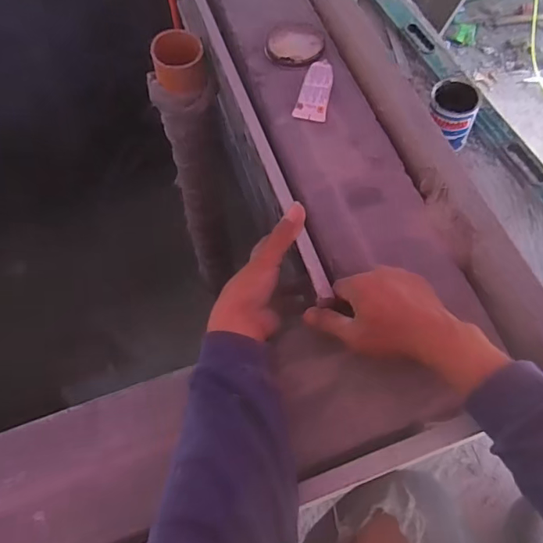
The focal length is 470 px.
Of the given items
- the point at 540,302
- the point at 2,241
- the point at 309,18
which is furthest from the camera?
the point at 2,241

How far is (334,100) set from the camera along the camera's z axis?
25.99 inches

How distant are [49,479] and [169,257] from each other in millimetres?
1599

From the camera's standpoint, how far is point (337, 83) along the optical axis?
67.2cm

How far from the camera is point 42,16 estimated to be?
4.492 feet

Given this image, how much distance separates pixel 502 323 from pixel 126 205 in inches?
66.03

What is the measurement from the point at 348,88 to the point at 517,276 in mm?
355

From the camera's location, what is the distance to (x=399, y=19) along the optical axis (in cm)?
122.0

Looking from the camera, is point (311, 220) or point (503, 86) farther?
point (503, 86)

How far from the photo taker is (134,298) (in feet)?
6.847

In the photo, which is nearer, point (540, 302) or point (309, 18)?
point (540, 302)

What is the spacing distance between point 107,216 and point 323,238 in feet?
5.118

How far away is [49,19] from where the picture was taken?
1384 millimetres

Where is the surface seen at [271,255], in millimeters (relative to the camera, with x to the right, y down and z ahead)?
(0, -17, 498)

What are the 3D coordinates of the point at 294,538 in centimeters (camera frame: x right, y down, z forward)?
(1.7, 19.6, 34.4)

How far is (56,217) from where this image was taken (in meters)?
1.890

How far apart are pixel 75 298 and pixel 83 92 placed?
2.799 feet

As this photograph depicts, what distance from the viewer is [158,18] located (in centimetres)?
138.7

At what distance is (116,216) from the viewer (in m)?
1.947

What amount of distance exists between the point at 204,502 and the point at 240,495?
2.6 cm

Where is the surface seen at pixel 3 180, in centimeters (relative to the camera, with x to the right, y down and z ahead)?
(-96.6, -32.6, 174.9)

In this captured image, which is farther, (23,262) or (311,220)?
(23,262)

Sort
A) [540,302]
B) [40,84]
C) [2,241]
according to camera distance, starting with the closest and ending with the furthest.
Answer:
[540,302] < [40,84] < [2,241]
